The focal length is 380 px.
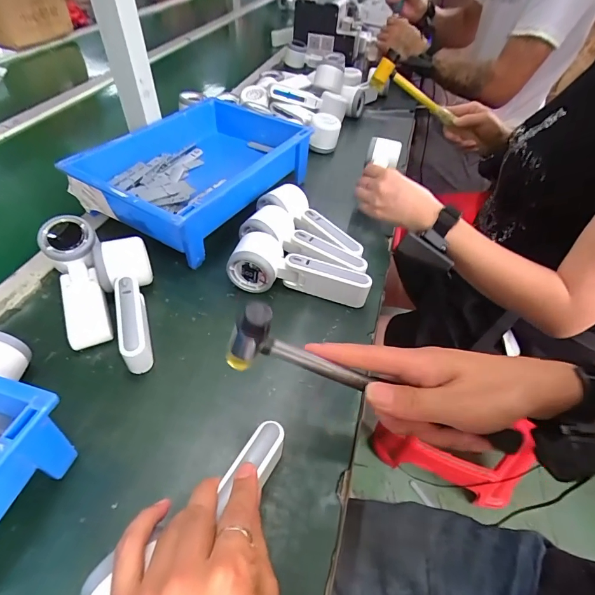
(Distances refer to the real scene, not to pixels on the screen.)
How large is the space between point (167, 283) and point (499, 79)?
842 millimetres

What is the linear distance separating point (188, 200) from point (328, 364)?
13.32 inches

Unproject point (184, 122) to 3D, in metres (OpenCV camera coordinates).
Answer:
(-0.190, -0.293, 0.630)

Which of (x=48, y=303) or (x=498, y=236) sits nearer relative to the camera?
(x=48, y=303)

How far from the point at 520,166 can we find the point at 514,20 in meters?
0.520

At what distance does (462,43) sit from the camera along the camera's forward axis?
1117 mm

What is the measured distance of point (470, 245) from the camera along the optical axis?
0.468m

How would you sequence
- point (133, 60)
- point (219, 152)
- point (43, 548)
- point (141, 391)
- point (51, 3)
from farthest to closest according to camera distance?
point (51, 3) > point (219, 152) > point (133, 60) > point (141, 391) > point (43, 548)

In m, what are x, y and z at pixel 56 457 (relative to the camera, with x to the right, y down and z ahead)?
(-0.192, 0.128, 0.300)

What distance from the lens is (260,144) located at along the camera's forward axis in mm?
658

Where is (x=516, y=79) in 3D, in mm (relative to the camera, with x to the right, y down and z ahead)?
(484, -482, 830)

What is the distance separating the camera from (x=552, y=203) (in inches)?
19.68

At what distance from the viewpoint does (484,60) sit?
0.863 metres

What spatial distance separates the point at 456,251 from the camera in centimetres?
46.8

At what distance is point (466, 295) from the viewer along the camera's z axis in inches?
24.85

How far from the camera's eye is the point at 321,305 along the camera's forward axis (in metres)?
0.454

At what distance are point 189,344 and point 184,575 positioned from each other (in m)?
0.242

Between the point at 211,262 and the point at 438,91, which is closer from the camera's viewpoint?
the point at 211,262

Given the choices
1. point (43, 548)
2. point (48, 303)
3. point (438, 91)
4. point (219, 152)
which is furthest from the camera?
point (438, 91)

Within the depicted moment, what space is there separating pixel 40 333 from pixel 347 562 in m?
0.433

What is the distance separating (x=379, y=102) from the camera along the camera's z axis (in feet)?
2.983

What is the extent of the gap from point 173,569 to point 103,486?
0.477 ft
